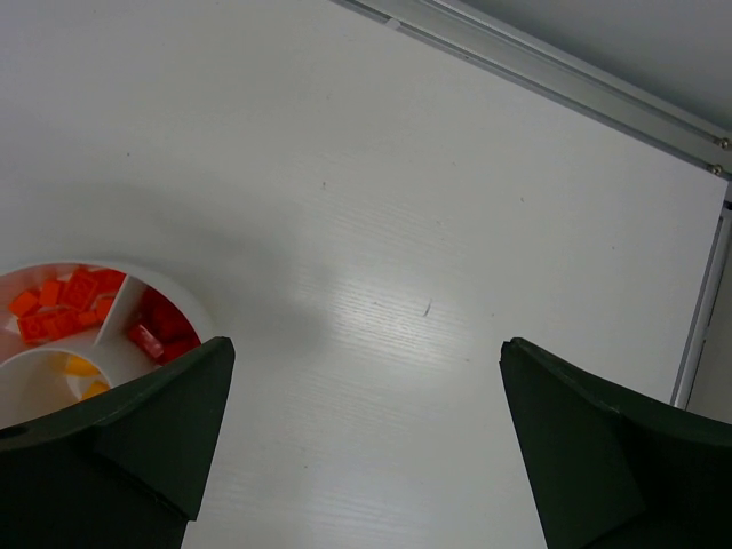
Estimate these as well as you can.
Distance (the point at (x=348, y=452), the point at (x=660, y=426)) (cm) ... 32.5
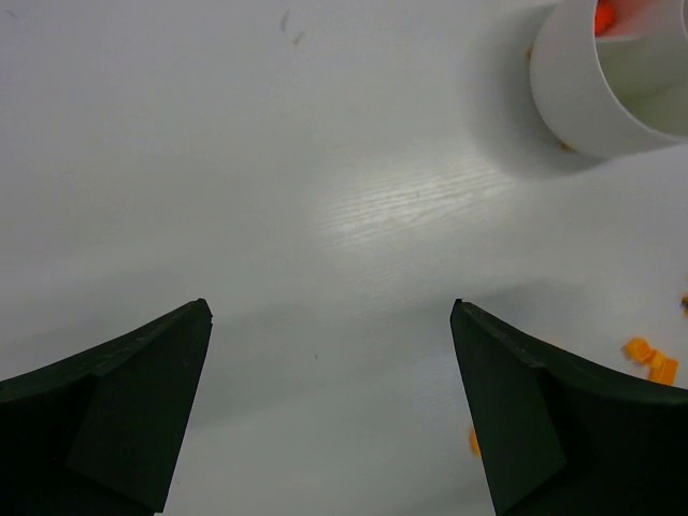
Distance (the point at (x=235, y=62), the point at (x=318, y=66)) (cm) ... 6.6
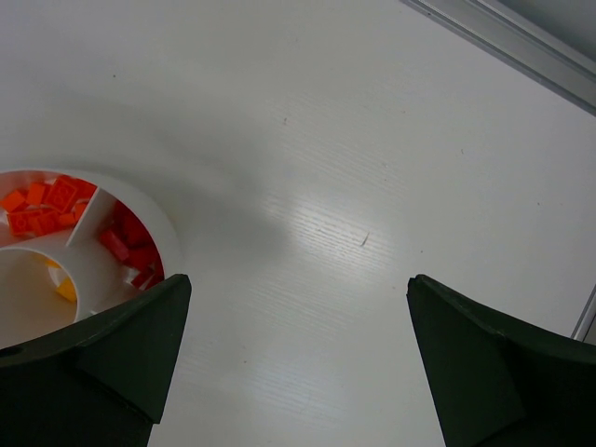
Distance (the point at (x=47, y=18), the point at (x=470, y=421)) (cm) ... 37.6
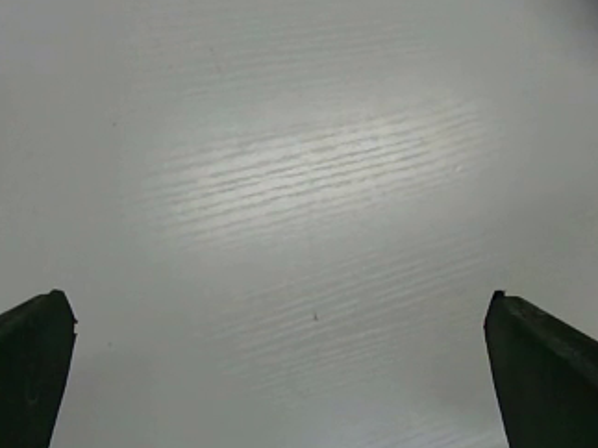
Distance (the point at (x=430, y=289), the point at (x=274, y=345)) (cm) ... 8.9
